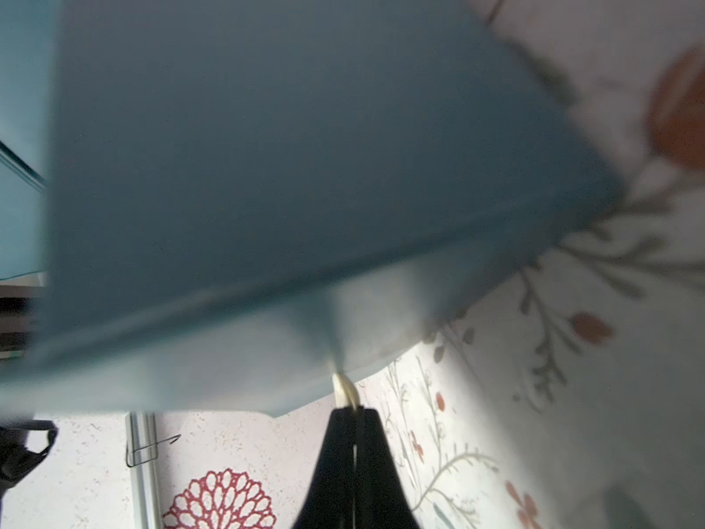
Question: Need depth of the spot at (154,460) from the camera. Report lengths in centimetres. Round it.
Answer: 55

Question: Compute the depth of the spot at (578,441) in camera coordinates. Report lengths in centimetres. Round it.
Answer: 6

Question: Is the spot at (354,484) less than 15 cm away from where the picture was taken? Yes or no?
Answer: yes

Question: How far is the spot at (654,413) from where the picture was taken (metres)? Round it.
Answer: 0.04

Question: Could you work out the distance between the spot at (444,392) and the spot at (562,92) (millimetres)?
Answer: 94

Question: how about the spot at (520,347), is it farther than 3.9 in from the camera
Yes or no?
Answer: no

